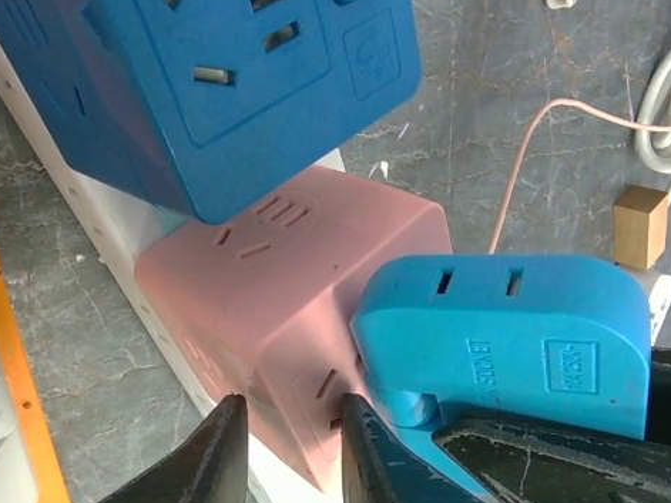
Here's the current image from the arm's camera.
After exchanging the positions of the plug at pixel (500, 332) and the wooden block at pixel (638, 211), would the camera see the wooden block at pixel (638, 211) as the nearer of the two?
Answer:
Yes.
On a slide of this picture viewed from its reverse side, which way from the pink adapter is the wooden block at pixel (638, 211), left or right?
Answer:
Left.
In a list sorted by decreasing x-coordinate, would an object exactly at the image centre come after or before the plug?
Answer:
After.
Which side of the plug would I tap, left or right as seen in the image, to move it farther from the pink adapter?
Answer:
Left.
With one ping from a sonar on the camera, would it pick up the echo off the pink adapter before the one off the wooden block at pixel (638, 211)?
Answer:
Yes.
If a rail moved the gripper sideways until it reached the wooden block at pixel (638, 211), would it carry the gripper right or left in the camera image?
Answer:
Right.
